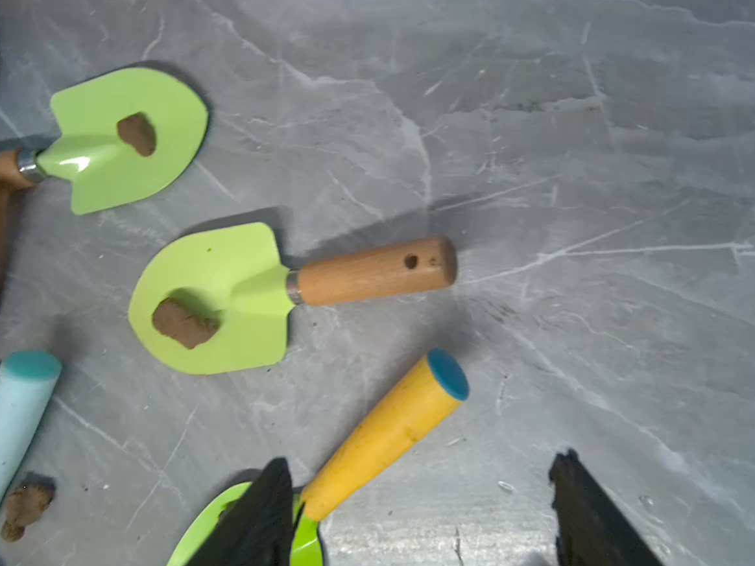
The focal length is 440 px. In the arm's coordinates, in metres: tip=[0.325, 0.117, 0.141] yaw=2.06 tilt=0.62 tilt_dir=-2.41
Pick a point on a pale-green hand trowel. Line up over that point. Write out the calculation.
Pale-green hand trowel: pixel (220, 291)
Spot straight below the gripper: (463, 391)
Gap right in the picture ≈ -0.138 m
Gap up in the picture ≈ 0.038 m
Picture right, in the arm's axes = (cos(yaw), sin(yaw)) = (cos(2.06), sin(2.06)) = (-0.470, 0.883)
Picture up, in the arm's axes = (-sin(yaw), cos(yaw)) = (-0.883, -0.470)
Move = gap right × picture right + gap up × picture up = -0.138 × (-0.470, 0.883) + 0.038 × (-0.883, -0.470) = (0.031, -0.140) m
Target = tip + move = (0.325, 0.117) + (0.031, -0.140) = (0.356, -0.023) m
Length of the move = √(0.031² + (-0.140)²) = 0.143 m
Lined up before moving (within 0.02 m)? 0.143 ≥ 0.02, so no
